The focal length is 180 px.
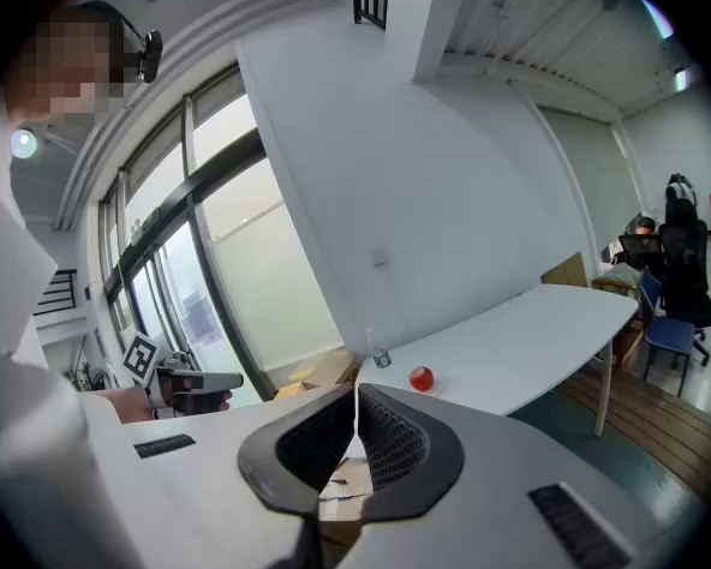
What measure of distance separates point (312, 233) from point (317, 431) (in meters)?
0.996

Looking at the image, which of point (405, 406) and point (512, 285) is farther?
point (512, 285)

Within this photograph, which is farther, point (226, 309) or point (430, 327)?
point (226, 309)

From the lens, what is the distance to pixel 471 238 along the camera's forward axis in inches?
36.93

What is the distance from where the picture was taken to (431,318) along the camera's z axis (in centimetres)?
97.5

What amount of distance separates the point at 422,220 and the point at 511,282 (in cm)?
69.5

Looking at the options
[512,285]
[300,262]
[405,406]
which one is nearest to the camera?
[405,406]

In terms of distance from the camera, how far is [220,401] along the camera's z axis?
213 mm

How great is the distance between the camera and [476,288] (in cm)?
95.1

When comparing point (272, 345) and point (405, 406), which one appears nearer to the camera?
point (405, 406)

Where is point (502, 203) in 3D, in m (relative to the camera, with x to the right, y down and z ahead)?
(0.922, -0.523, 0.912)

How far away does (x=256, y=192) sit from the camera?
1.310 metres

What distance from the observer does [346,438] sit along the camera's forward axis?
0.086 m

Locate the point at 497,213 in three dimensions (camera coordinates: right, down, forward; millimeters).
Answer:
(875, -452, 919)

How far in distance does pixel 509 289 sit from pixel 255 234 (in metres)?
1.847

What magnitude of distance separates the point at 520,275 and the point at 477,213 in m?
0.496

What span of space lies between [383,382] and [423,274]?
1.969 ft

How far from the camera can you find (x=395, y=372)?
0.698m

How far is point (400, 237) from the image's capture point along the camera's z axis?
96.0 centimetres

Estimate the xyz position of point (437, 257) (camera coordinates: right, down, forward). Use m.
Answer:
(0.456, -0.153, 0.955)

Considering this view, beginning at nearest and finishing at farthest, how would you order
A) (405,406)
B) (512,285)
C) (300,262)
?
(405,406) → (512,285) → (300,262)

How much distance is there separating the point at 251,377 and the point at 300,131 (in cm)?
190.6

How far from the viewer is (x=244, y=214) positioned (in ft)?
4.344
